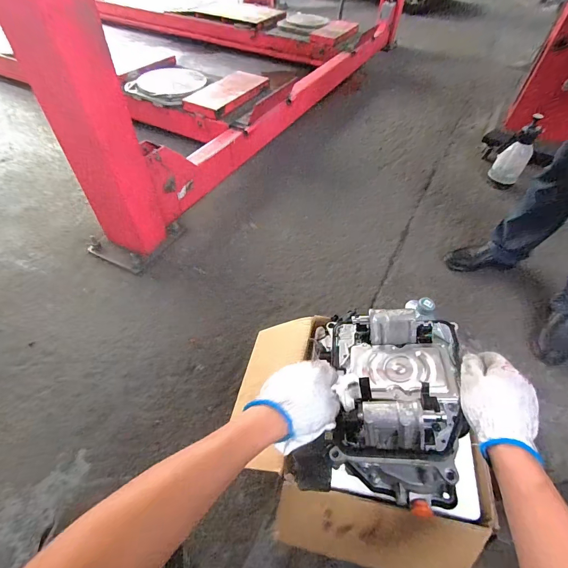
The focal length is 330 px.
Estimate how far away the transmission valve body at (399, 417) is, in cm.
43.7
